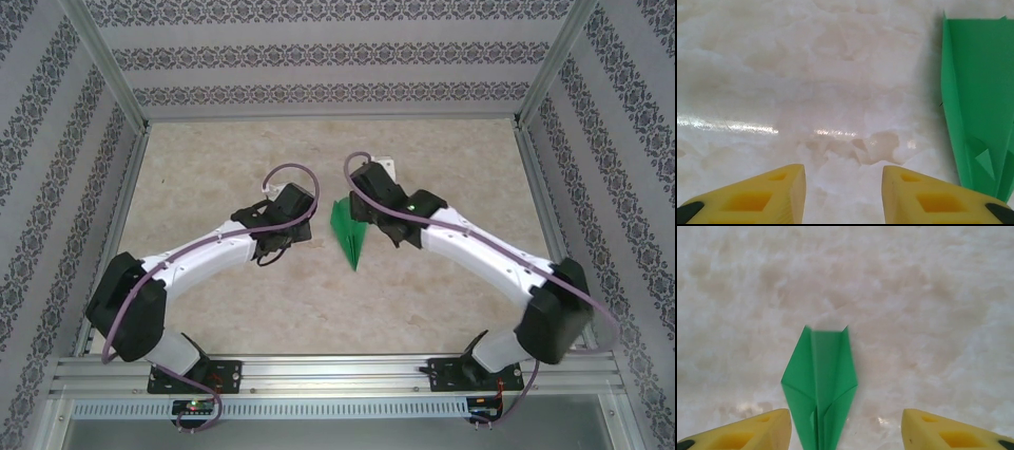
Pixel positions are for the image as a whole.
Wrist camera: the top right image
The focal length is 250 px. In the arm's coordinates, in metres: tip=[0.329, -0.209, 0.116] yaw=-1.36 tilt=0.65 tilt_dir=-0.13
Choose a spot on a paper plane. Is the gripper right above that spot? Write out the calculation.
Paper plane: at (991, 115)
Where the gripper would land: (810, 149)
Gap right in the picture ≈ 0.128 m
Gap up in the picture ≈ 0.027 m
Picture right, in the arm's axes = (cos(yaw), sin(yaw)) = (cos(-1.36), sin(-1.36)) = (0.209, -0.978)
Picture up, in the arm's axes = (-sin(yaw), cos(yaw)) = (0.978, 0.209)
Move = gap right × picture right + gap up × picture up = 0.128 × (0.209, -0.978) + 0.027 × (0.978, 0.209) = (0.053, -0.120) m
New position = tip + move = (0.329, -0.209) + (0.053, -0.120) = (0.382, -0.329) m
Length of the move = √(0.053² + (-0.120)²) = 0.131 m
Lined up (within 0.02 m)? 0.131 ≥ 0.02, so no
